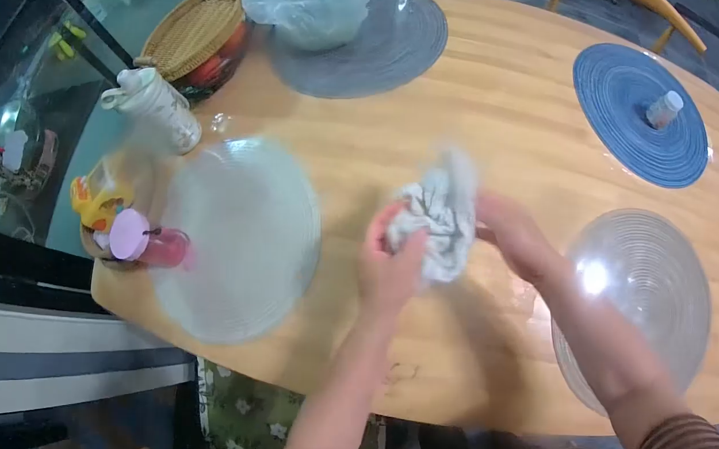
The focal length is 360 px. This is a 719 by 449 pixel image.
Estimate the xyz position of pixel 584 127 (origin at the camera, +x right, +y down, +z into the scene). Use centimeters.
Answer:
(38.7, -18.2, 51.8)

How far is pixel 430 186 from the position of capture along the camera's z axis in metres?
0.376

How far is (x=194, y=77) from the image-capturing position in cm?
60.3

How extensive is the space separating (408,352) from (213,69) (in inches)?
24.02

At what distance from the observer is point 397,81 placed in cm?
57.7

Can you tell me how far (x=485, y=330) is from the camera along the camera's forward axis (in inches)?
18.62

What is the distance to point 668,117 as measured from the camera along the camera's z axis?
0.455m

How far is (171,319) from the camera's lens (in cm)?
54.3

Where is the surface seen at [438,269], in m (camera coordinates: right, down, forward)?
(0.084, 0.048, 0.372)

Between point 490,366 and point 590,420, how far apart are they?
0.178m

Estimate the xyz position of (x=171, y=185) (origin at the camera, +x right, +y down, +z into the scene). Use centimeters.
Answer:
(-35.0, -7.7, 59.0)

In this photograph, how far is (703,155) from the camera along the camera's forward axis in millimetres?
461

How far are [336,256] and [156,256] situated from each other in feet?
1.095

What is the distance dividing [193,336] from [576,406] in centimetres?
61.3

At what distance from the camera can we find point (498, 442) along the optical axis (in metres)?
0.372

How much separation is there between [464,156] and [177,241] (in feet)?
1.548

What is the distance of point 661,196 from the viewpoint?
0.453 meters
